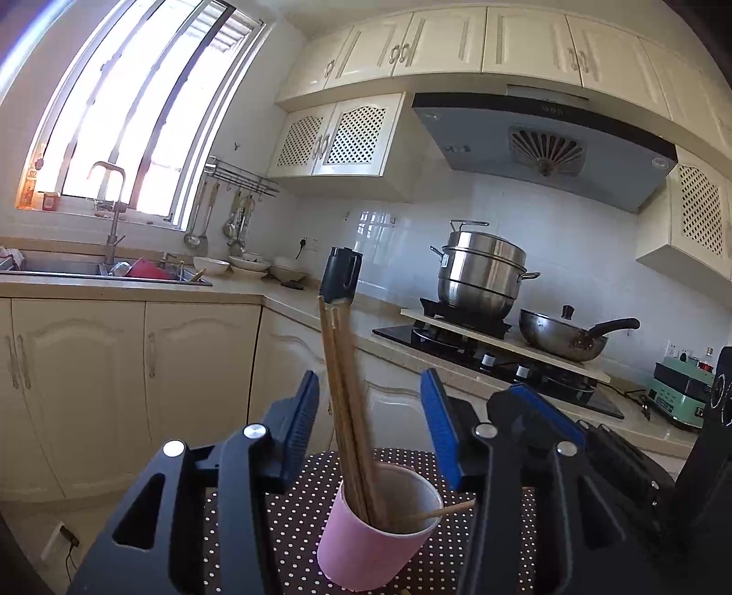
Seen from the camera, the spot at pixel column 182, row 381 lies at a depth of 28.4 inches.
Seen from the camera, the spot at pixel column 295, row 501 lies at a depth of 10.0 inches.
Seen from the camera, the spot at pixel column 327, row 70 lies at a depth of 41.2 inches.
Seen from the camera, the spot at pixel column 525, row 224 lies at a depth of 40.3 inches.
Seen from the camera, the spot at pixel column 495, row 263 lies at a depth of 30.4 inches.
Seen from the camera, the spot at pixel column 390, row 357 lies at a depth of 27.4 inches.
